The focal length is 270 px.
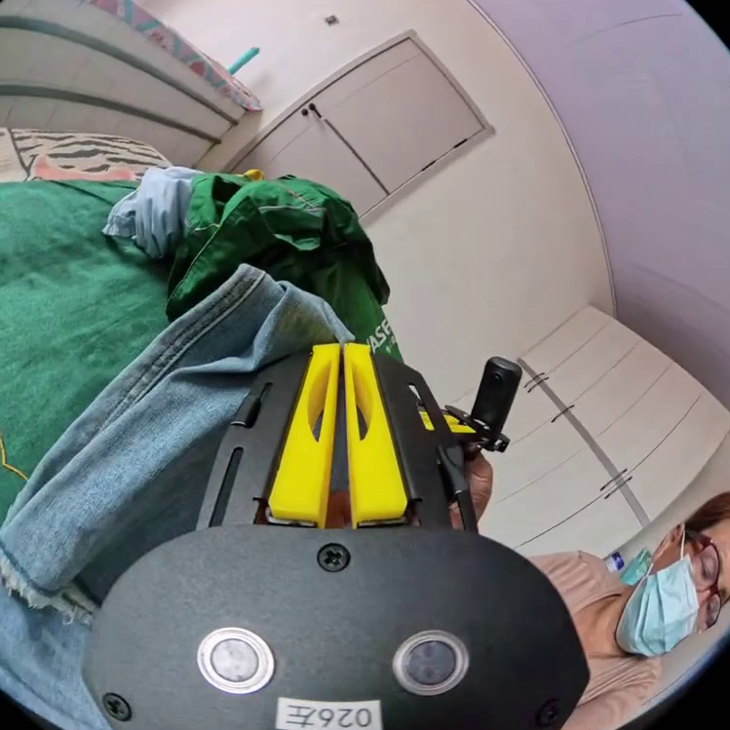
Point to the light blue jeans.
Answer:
(164, 417)

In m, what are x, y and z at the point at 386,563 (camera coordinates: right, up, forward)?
(0.005, -0.041, 0.049)

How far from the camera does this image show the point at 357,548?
0.168ft

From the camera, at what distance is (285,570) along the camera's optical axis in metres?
0.05

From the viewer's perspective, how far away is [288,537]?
0.05 meters

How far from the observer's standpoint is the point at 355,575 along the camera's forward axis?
0.153 feet

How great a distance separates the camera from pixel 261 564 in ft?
0.15

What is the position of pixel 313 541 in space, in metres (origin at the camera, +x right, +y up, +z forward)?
(-0.010, -0.038, 0.052)

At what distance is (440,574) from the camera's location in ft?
0.15

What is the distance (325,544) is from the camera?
2.02 inches

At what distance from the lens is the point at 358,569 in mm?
48
